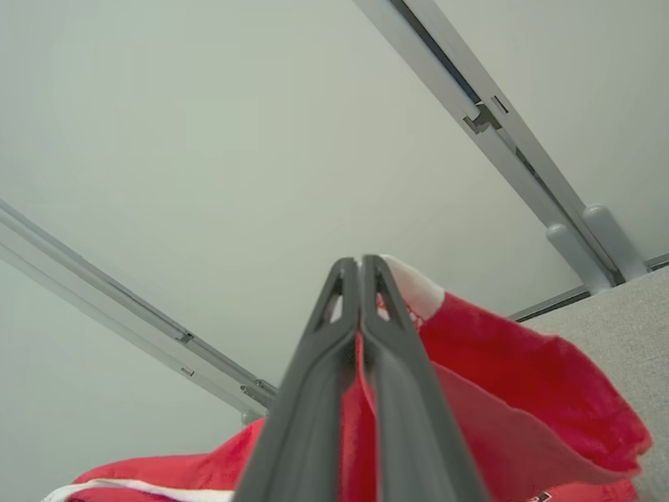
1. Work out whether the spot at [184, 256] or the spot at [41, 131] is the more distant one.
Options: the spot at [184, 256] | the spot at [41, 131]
the spot at [184, 256]
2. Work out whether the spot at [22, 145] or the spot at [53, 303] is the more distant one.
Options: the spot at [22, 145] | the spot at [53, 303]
the spot at [53, 303]
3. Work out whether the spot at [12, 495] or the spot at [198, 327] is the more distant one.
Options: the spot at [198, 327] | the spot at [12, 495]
the spot at [198, 327]
